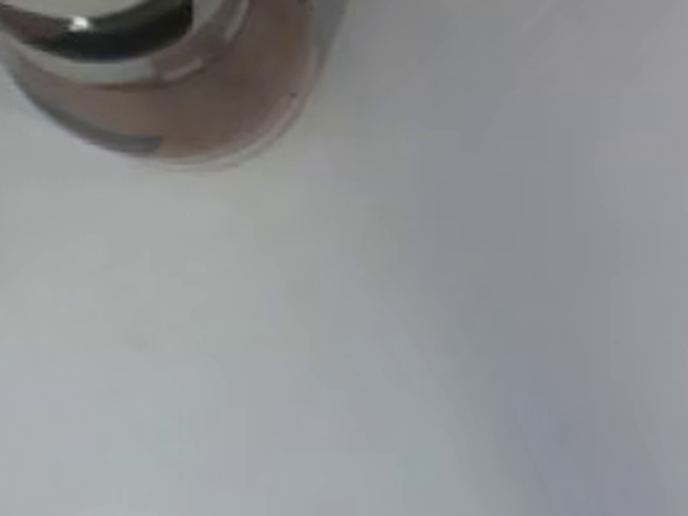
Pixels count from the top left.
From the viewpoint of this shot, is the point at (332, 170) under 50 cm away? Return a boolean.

true

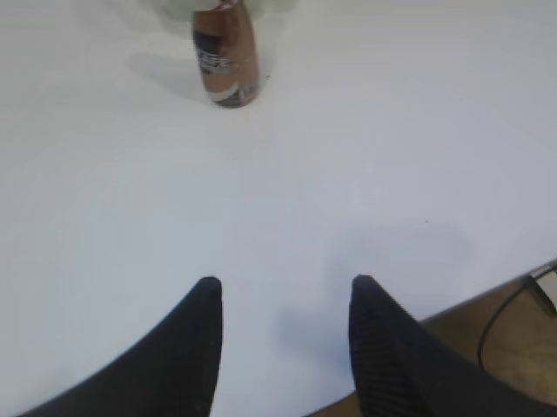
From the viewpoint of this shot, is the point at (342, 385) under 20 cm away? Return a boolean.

false

